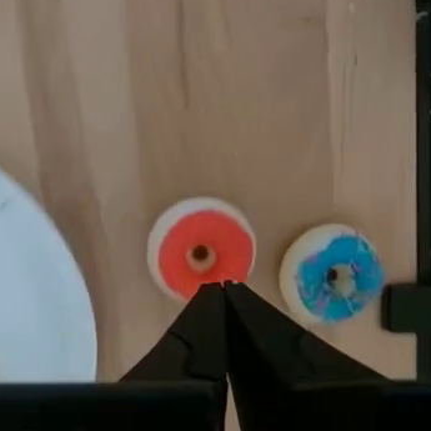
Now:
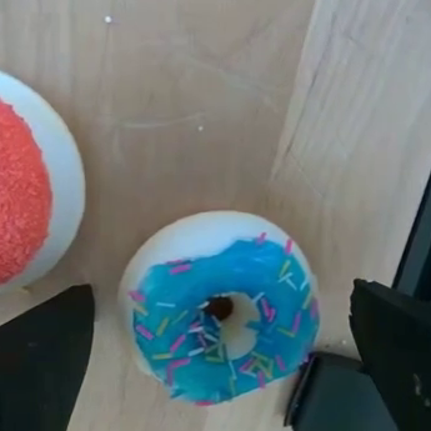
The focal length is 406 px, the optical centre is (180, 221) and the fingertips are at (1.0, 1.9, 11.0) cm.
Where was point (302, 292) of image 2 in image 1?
[371, 253]
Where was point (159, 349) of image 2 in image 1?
[310, 299]
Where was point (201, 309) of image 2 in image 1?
[325, 276]
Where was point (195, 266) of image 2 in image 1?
[319, 256]
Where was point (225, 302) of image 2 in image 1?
[332, 270]
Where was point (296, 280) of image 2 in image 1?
[366, 248]
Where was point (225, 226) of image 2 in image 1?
[325, 234]
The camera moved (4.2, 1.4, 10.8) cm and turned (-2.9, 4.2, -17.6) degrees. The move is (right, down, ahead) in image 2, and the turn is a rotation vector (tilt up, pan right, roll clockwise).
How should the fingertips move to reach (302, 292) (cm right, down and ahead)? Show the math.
Match in image 1: (371, 253)
Lens distortion: small
With the camera's turn undone = (371, 253) rotated by (2.9, -4.2, 17.6) degrees = (321, 282)
Shift in x = 321 - 302 = 19 px
Pixels from centre = 321 - 180 = 141 px
Depth = (focal length · move right - pixels from centre · move ahead) / shift = (406 · 4.2 - 141 · 10.8) / 19 = (1705.2 - 1522.8) / 19 = 182.4 / 19 = 9.6 cm
Right of the camera = (x - centre x) · depth / focal length = (302 - 180) · 9.6 / 406 = 2.9 cm
Down from the camera = (y - centre y) · depth / focal length = (292 - 221) · 9.6 / 406 = 1.7 cm
Offset = (right, down, depth) - fingertips = (2.9, 1.7, 9.6) - (1.0, 1.9, 11.0) = (1.9, -0.2, -1.4) cm
Between the fingers? maybe
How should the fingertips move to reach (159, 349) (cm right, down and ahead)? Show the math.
Match in image 1: (310, 299)
Lens distortion: small
With the camera's turn undone = (310, 299) rotated by (2.9, -4.2, 17.6) degrees = (252, 307)
Shift in x = 252 - 159 = 93 px
Pixels from centre = 252 - 180 = 72 px
Depth = (focal length · move right - pixels from centre · move ahead) / shift = (406 · 4.2 - 72 · 10.8) / 93 = (1705.2 - 777.6) / 93 = 927.6 / 93 = 10.0 cm
Right of the camera = (x - centre x) · depth / focal length = (159 - 180) · 10.0 / 406 = -0.5 cm
Down from the camera = (y - centre y) · depth / focal length = (349 - 221) · 10.0 / 406 = 3.2 cm
Offset = (right, down, depth) - fingertips = (-0.5, 3.2, 10.0) - (1.0, 1.9, 11.0) = (-1.5, 1.3, -1.0) cm
Between the fingers? yes
